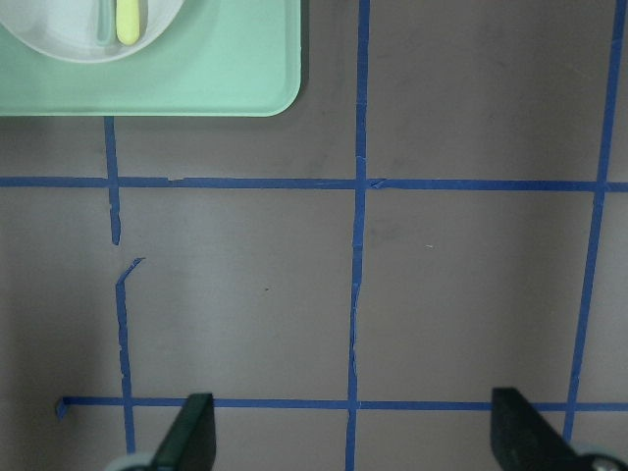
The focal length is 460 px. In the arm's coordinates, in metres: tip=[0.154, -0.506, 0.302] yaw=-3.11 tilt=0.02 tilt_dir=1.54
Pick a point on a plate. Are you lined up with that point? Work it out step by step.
Plate: at (60, 28)
Going straight down, the gripper lands at: (330, 257)
Error right in the image ~ -0.246 m
Error up in the image ~ 0.222 m
Image right, in the arm's axes = (cos(yaw), sin(yaw)) = (cos(-3.11), sin(-3.11)) = (-1.000, -0.032)
Image up, in the arm's axes = (-sin(yaw), cos(yaw)) = (0.032, -1.000)
Move = error right * image right + error up * image up = -0.246 * (-1.000, -0.032) + 0.222 * (0.032, -1.000) = (0.253, -0.214) m
New position = tip + move = (0.154, -0.506) + (0.253, -0.214) = (0.407, -0.720) m
Distance to move = sqrt(0.253**2 + (-0.214)**2) = 0.331 m
Lined up (within 0.02 m)? 0.331 >= 0.02, so no
